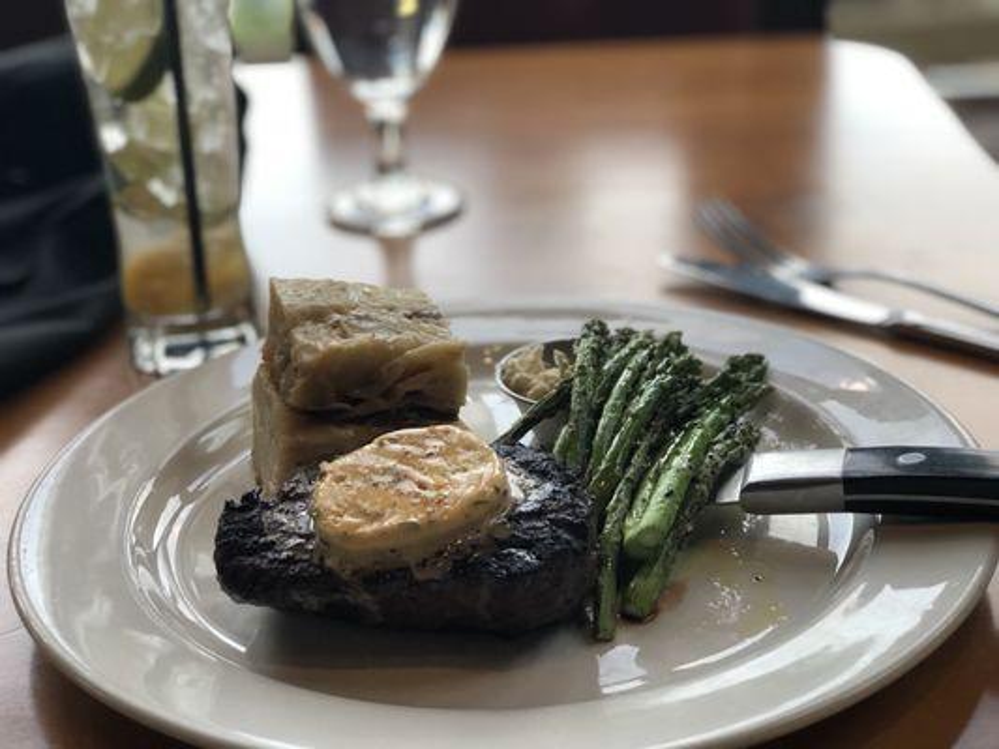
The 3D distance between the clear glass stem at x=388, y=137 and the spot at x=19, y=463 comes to 325 mm.
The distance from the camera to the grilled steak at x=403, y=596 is 604 mm.
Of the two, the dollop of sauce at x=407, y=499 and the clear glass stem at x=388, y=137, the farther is the clear glass stem.
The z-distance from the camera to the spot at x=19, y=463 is 763 mm.
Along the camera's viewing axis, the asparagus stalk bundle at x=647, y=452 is 708 mm out.
